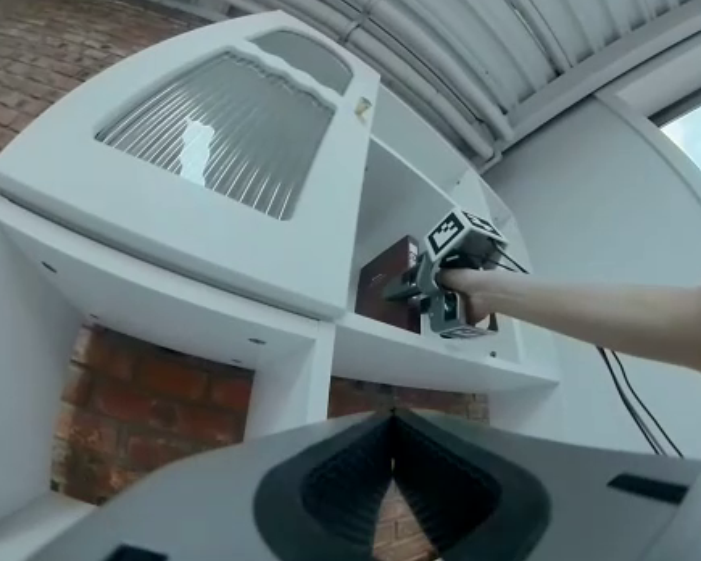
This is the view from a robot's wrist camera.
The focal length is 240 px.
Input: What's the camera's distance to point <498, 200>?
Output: About 74.7 cm.
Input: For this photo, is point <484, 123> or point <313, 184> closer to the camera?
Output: Point <313, 184>.
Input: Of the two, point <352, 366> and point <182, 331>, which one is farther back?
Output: Point <352, 366>.
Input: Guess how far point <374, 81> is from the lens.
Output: About 46.2 cm.
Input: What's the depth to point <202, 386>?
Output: About 35.7 cm.
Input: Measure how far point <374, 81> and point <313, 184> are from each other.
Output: About 43.9 cm.
